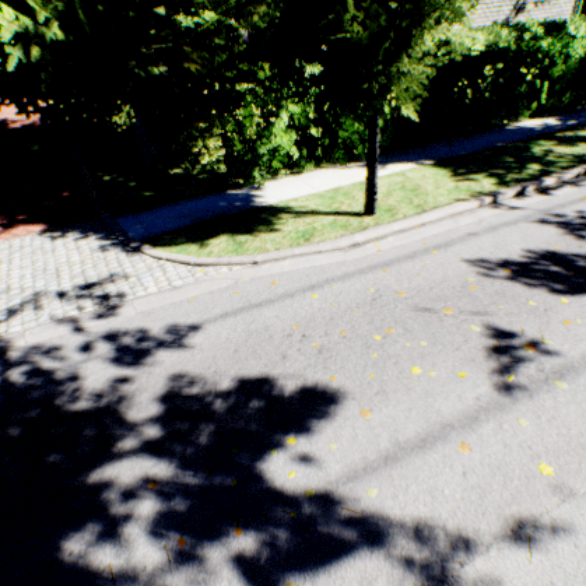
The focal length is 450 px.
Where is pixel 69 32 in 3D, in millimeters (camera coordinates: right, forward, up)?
(-3547, 7130, 4090)

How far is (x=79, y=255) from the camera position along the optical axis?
718 cm

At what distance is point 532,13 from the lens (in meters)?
15.5

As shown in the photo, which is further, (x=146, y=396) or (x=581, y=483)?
(x=146, y=396)

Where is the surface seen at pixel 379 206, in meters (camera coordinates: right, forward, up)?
(1.51, 8.06, 1.51)

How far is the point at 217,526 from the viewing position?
330 centimetres

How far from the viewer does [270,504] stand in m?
3.43

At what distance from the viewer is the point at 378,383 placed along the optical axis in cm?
449

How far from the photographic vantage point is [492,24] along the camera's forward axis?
14.6 meters

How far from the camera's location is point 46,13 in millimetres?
6582

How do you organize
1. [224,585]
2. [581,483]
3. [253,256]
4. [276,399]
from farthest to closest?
1. [253,256]
2. [276,399]
3. [581,483]
4. [224,585]

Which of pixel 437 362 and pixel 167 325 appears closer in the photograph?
pixel 437 362

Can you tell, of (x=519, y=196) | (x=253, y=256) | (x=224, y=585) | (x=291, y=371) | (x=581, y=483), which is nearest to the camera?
(x=224, y=585)

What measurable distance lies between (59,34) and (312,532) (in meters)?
7.68

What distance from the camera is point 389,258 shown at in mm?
6708

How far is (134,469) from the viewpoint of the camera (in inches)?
148

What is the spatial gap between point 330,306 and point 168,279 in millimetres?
2442

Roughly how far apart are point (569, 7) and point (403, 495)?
19.0m

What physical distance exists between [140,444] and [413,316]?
336cm

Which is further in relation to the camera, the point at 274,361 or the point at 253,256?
the point at 253,256

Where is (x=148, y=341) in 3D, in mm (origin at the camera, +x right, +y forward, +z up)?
(-1722, 5236, -592)

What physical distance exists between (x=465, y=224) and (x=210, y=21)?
627cm

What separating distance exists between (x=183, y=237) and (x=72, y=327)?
2545 mm
